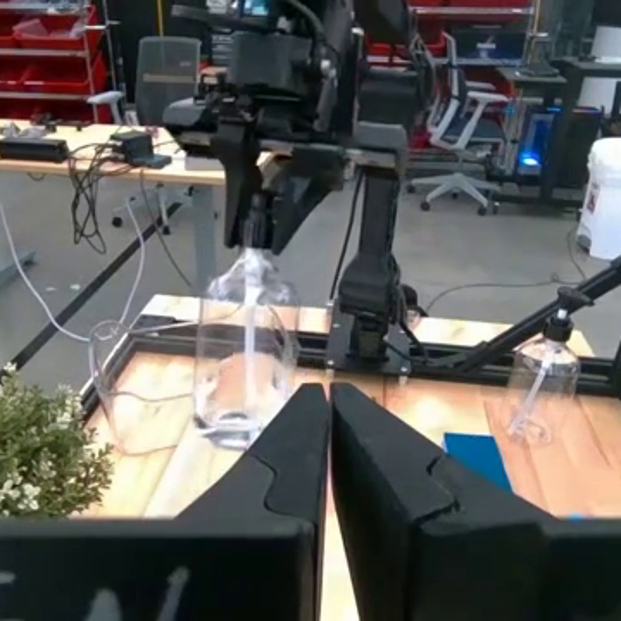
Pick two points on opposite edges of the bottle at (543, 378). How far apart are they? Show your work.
True span ≈ 20.4 cm
Edges: (528, 444), (564, 289)
Span in the image = sqrt((564 - 528)^2 + (444 - 289)^2) = 159 px
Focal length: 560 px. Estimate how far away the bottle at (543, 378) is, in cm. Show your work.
Depth = focal length * true span / span in the image = 560 * 20.4 / 159 = 71.8 cm
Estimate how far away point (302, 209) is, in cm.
40.6
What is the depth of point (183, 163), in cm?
207.2
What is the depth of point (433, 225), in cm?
365.1
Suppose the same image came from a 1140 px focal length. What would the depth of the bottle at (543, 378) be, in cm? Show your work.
Depth = focal length * true span / span in the image = 1140 * 20.4 / 159 = 146.3 cm
